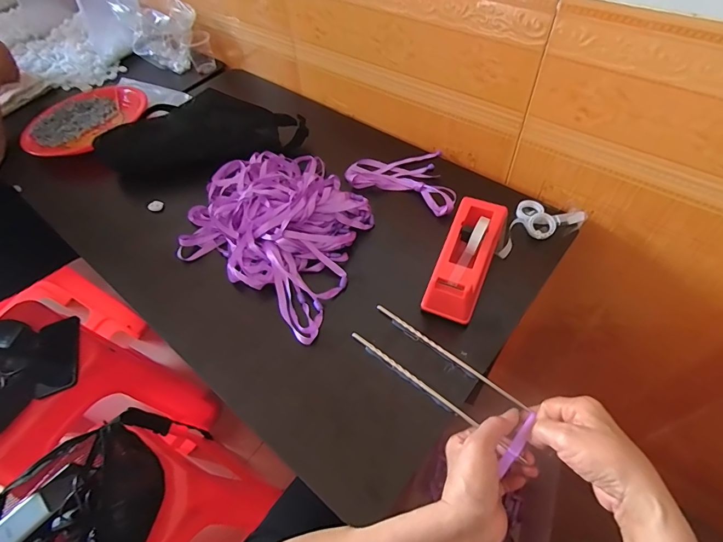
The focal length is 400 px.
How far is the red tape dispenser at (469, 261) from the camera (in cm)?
50.2
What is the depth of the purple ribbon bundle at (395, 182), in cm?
63.1
